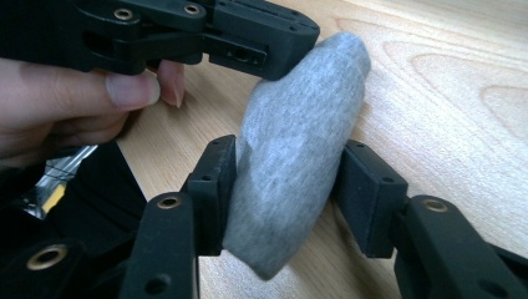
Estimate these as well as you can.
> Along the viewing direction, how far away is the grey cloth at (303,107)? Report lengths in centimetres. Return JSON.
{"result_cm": 8.0}
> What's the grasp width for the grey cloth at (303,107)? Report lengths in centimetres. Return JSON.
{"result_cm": 3.4}
